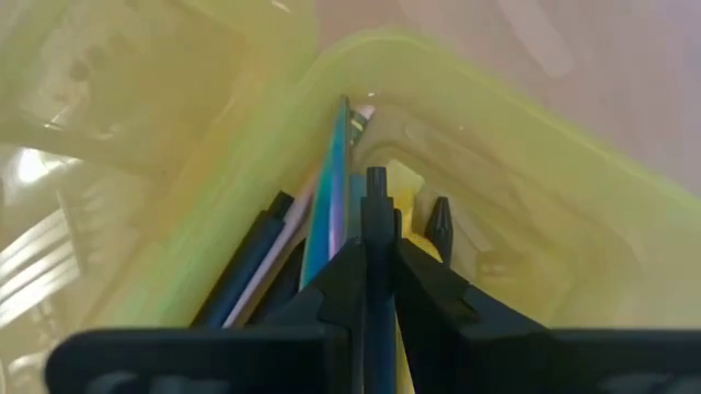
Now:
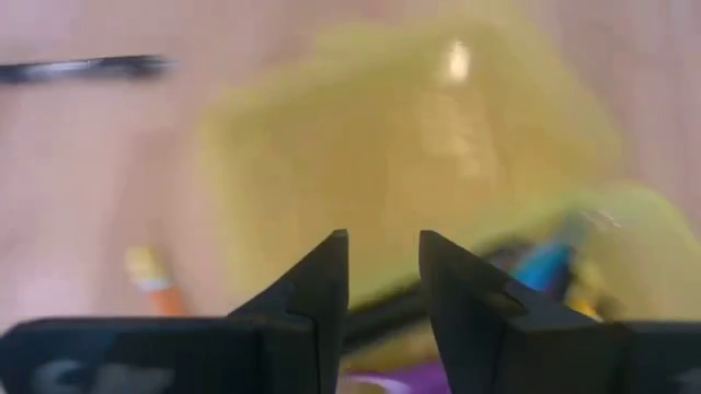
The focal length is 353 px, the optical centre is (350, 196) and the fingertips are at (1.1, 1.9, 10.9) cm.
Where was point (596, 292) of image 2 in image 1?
[412, 205]
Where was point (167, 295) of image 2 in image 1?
out of view
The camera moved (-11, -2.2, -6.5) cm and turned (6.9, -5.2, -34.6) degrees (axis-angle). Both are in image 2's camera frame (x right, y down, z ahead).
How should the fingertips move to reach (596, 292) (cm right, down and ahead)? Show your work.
Same point in image 1: (412, 205)
Lens distortion: small
Without the rotation = (412, 205) rotated by (-6.9, 5.2, 34.6) degrees = (415, 291)
Shift in x = 415 - 596 = -181 px
Pixels from centre = 415 - 350 = 65 px
Depth = (focal length · move right - pixels from centre · move ahead) / shift = (353 · (-11) - 65 · (-6.5)) / (-181) = (-3883 - (-422.5)) / (-181) = -3460.5 / (-181) = 19.1 cm
Right of the camera ≈ 13.5 cm
Down from the camera ≈ 5.3 cm
Offset = (right, down, depth) - fingertips = (13.5, 5.3, 19.1) - (1.1, 1.9, 10.9) = (12.4, 3.4, 8.2) cm
Between the fingers? no
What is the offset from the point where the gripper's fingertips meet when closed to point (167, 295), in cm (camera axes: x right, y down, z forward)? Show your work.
Same point in image 1: out of view, so can't triangulate
Depth ≈ 20.4 cm
Right of the camera = (x - centre x) · depth / focal length = (167 - 350) · 20.4 / 353 = -10.6 cm
Down from the camera = (y - centre y) · depth / focal length = (295 - 196) · 20.4 / 353 = 5.7 cm
Offset = (right, down, depth) - fingertips = (-10.6, 5.7, 20.4) - (1.1, 1.9, 10.9) = (-11.7, 3.8, 9.5) cm
Between the fingers? no
